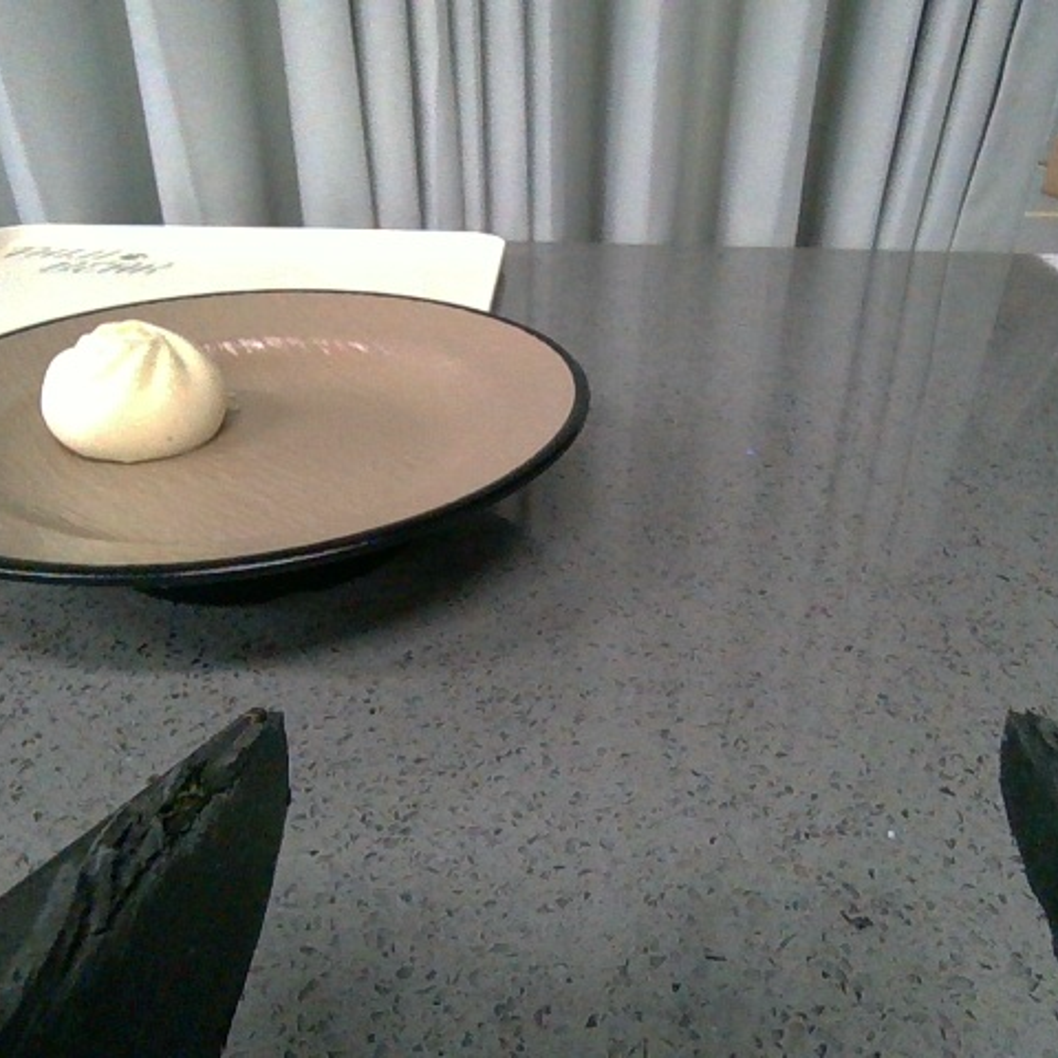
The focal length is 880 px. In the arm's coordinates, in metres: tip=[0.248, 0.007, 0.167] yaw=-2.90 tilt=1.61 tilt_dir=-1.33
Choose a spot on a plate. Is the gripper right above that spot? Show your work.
Plate: pixel (389, 413)
Going straight down, the gripper lands: below the image
Error right in the image: about -0.072 m
Error up in the image: about 0.238 m
Image right, in the arm's axes = (cos(yaw), sin(yaw)) = (cos(-2.90), sin(-2.90)) = (-0.971, -0.239)
Image up, in the arm's axes = (-sin(yaw), cos(yaw)) = (0.239, -0.971)
Move = error right * image right + error up * image up = -0.072 * (-0.971, -0.239) + 0.238 * (0.239, -0.971) = (0.127, -0.214) m
New position = tip + move = (0.248, 0.007) + (0.127, -0.214) = (0.375, -0.207) m
Length of the move = sqrt(0.127^2 + (-0.214)^2) = 0.249 m
Lined up (within 0.02 m)? 0.249 >= 0.02, so no
